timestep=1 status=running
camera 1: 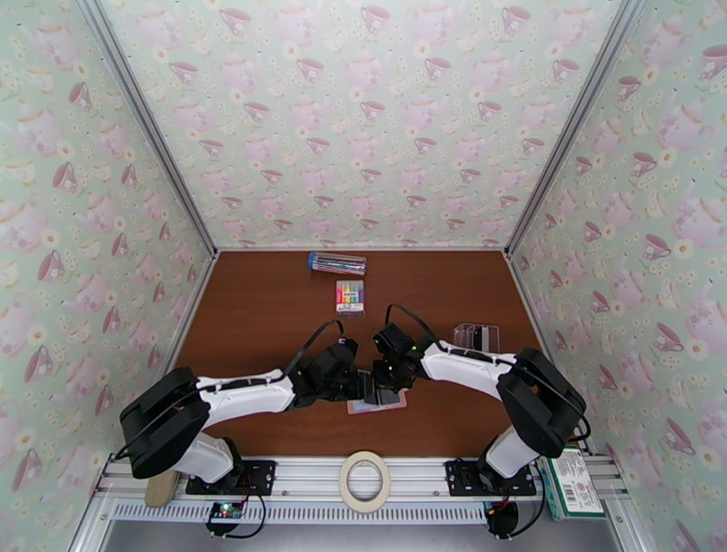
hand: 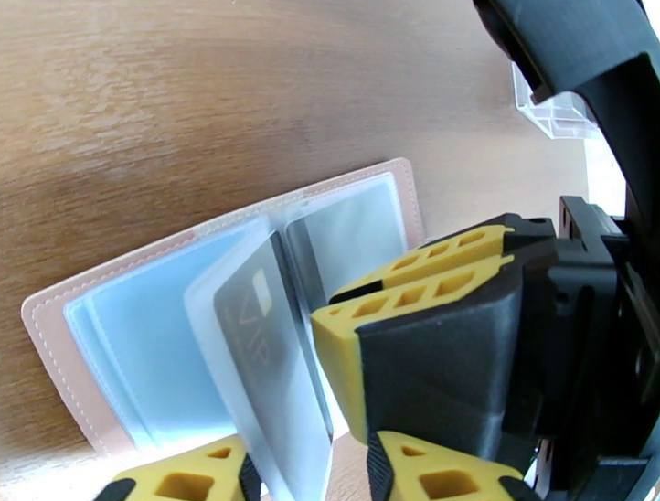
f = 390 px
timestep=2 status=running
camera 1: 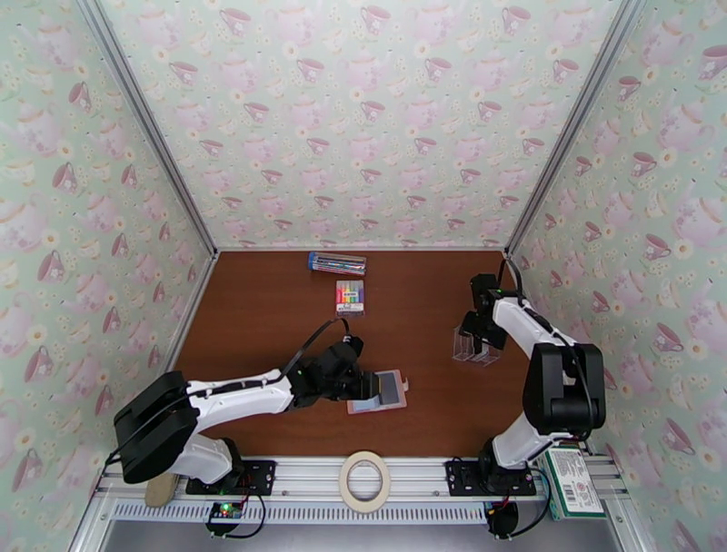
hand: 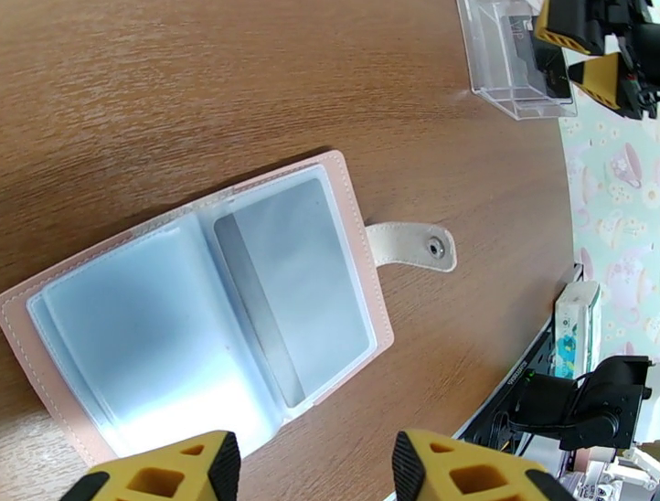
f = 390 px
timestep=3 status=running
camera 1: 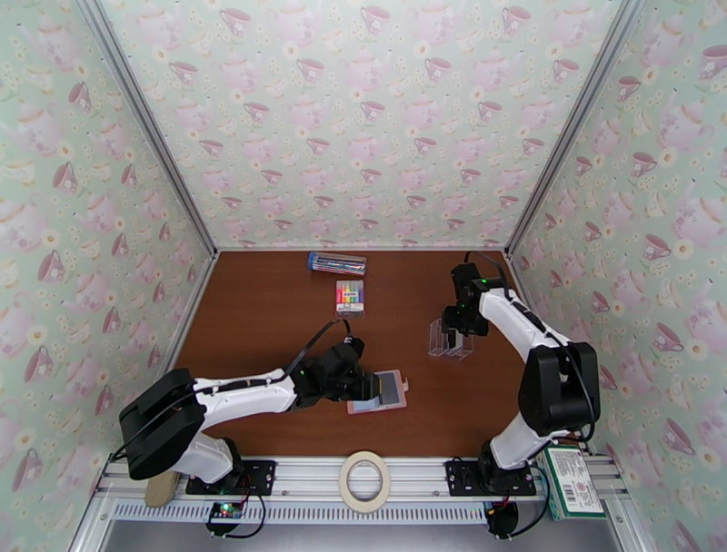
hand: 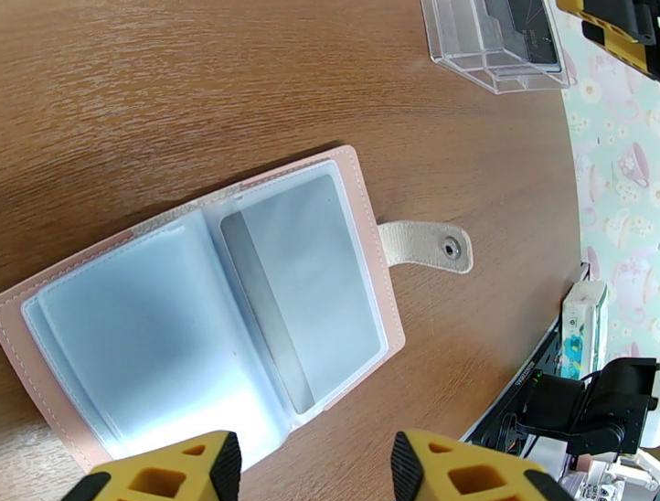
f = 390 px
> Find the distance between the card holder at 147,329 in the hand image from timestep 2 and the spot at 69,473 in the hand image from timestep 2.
0.070 m
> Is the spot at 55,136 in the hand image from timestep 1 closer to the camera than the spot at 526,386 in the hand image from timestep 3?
Yes
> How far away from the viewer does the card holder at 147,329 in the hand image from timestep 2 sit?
0.118 m
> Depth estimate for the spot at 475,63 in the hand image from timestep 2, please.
0.259 m
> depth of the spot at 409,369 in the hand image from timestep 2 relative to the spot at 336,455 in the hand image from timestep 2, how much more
0.033 m
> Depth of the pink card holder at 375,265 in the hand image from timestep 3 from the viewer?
0.178 m
